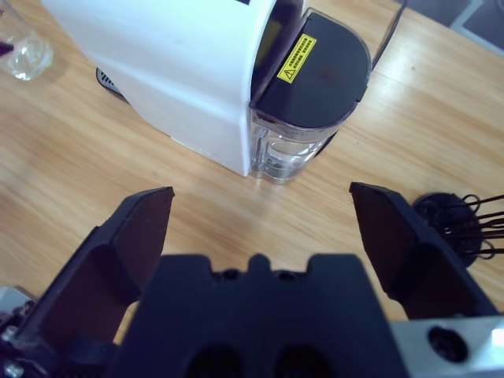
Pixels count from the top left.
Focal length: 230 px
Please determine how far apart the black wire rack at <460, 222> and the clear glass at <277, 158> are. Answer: 27.8 cm
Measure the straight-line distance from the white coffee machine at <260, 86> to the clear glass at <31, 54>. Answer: 44.5 cm
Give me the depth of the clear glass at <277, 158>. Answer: 25.1 cm
